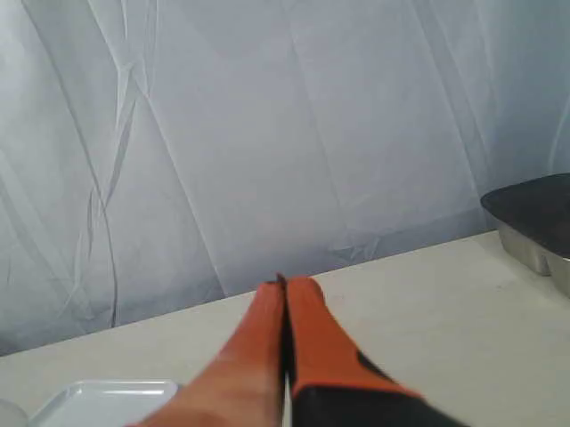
lens-to-dark metal container at 534,223 distance - 51 cm
sensor-to-tray at 102,401 distance - 54 cm
which nearer point 163,44 or point 23,263 - point 163,44
point 301,17 camera range - 64 cm
depth reading for point 443,108 - 67 cm
point 287,258 z distance from camera - 75 cm
